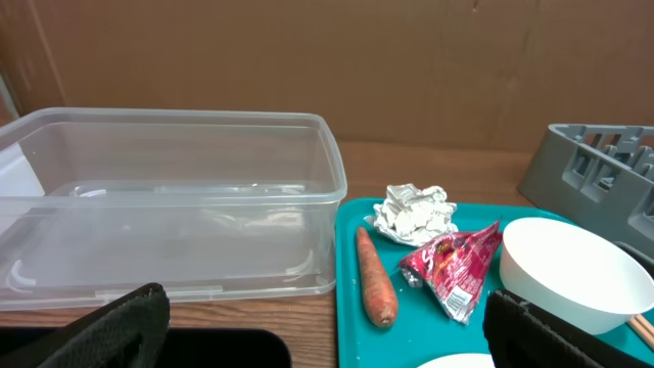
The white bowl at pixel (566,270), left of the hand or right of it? right
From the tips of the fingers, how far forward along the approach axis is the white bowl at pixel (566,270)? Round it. 16cm
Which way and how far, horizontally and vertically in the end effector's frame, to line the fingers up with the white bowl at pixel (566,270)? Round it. 21cm right and 12cm down
